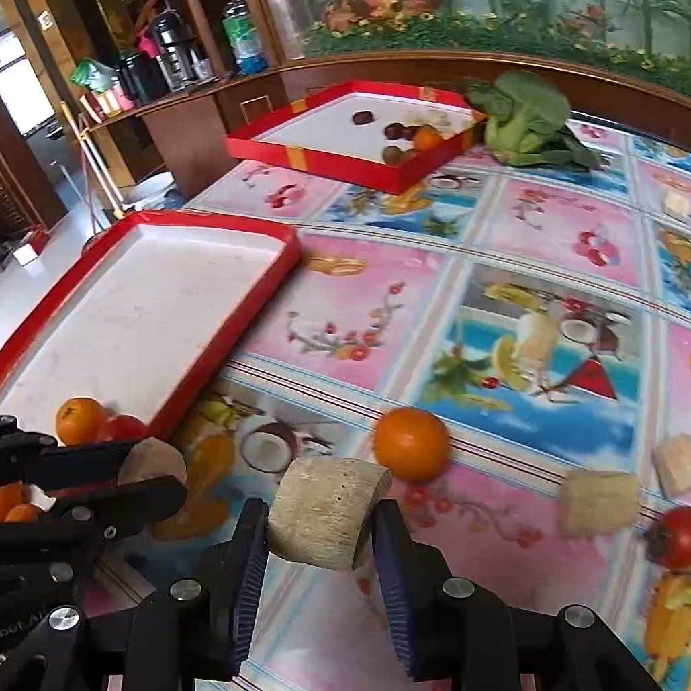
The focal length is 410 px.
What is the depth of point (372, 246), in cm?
29.6
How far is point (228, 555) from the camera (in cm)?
9.2
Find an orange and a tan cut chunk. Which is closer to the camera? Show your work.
Orange: at (409, 438), depth ≈ 17.1 cm
Tan cut chunk: at (324, 501), depth ≈ 11.1 cm
Compare the depths: 11.1 < 17.1
Closer: tan cut chunk
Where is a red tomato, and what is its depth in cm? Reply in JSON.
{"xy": [122, 425], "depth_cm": 21.7}
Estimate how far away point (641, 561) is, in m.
0.137
